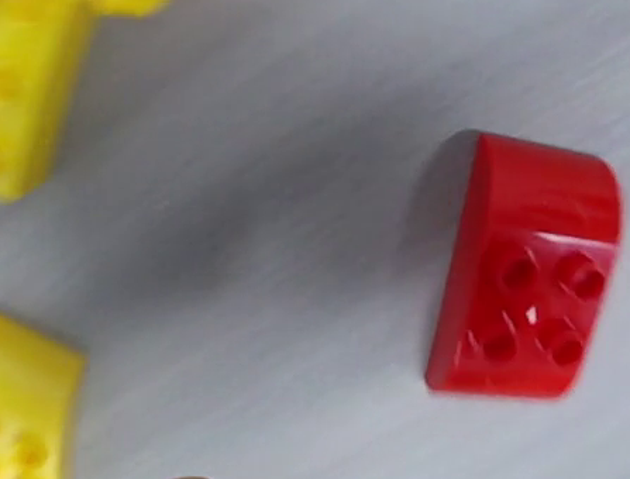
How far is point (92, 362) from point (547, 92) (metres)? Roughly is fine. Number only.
0.13
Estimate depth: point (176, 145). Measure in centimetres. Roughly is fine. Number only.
12
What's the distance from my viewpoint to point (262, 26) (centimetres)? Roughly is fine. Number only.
12
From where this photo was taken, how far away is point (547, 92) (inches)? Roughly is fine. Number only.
5
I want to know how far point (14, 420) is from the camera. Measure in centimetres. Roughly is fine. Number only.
12
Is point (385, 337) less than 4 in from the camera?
No
